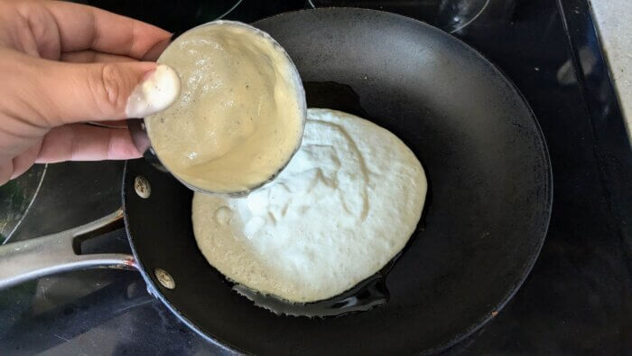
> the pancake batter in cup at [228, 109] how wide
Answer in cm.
7.5
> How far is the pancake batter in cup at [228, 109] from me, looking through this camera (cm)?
37.0
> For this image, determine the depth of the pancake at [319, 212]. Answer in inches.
17.0
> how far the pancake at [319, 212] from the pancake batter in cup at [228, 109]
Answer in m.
0.091
